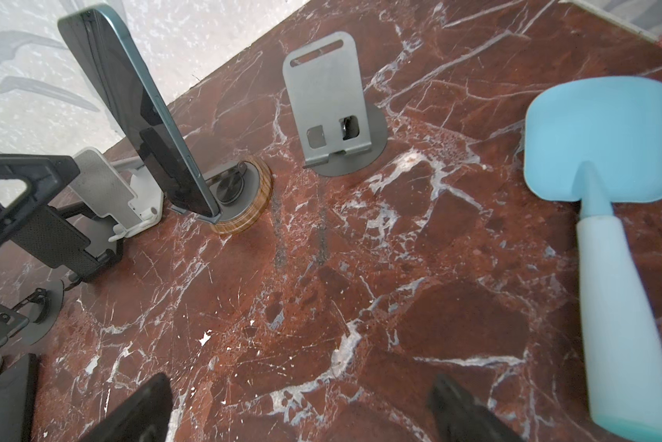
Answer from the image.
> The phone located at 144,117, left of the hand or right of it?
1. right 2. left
2
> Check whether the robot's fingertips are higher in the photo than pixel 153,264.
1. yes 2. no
2
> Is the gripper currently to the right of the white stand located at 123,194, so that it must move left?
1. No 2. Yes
2
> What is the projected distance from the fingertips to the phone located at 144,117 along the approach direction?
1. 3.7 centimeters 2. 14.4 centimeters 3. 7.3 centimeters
2
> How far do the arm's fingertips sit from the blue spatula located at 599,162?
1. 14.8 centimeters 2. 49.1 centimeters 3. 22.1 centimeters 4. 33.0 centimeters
3
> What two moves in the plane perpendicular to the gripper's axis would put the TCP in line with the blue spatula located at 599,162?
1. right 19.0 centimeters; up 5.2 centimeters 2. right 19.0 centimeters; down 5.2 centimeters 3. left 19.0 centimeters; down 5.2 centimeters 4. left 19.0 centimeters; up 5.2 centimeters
1
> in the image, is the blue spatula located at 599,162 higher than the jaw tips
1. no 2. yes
2
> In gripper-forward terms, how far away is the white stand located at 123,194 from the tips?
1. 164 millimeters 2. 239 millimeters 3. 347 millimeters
2
